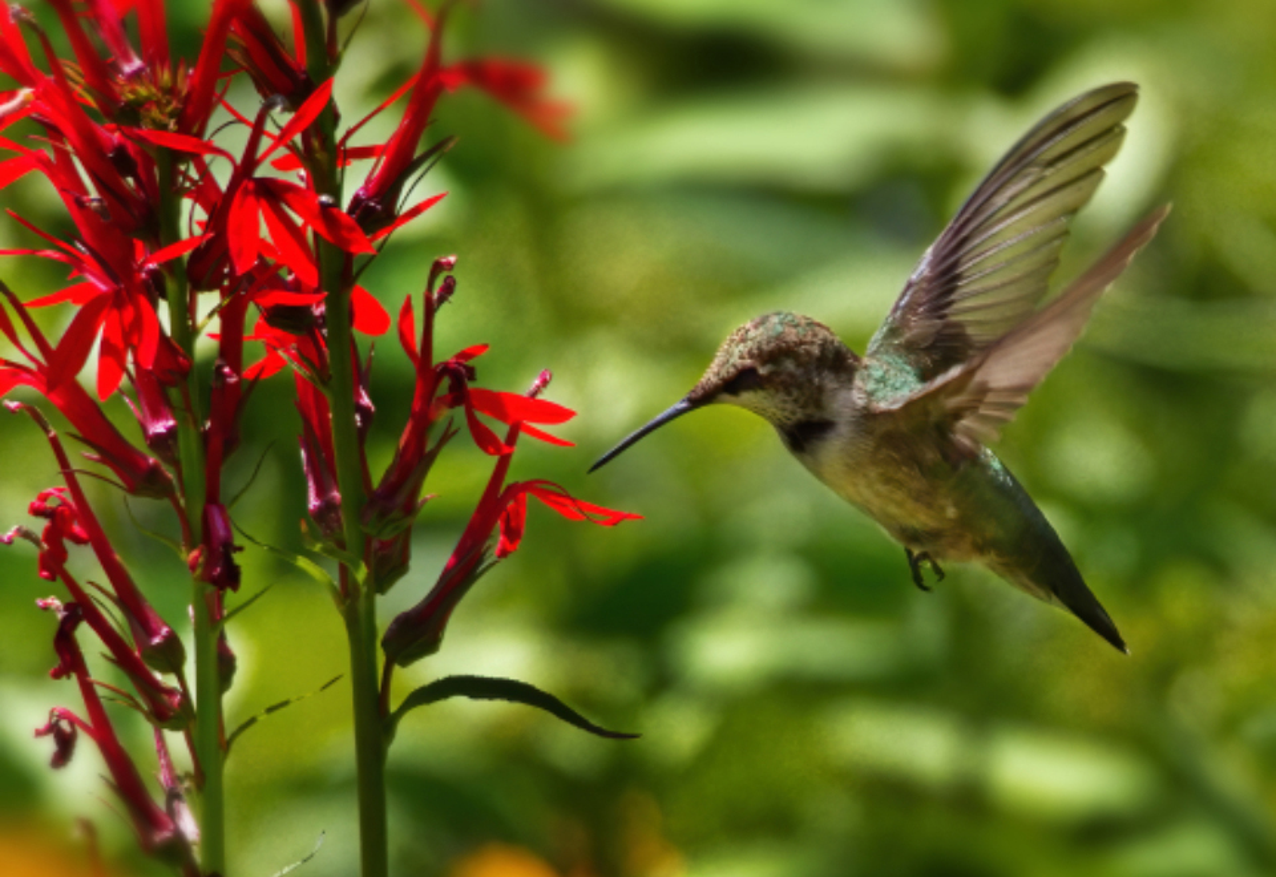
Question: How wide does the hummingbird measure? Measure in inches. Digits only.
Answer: 3

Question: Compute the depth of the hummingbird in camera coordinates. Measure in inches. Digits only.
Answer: 14

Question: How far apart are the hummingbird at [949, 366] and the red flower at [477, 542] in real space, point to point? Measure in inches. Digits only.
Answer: 5

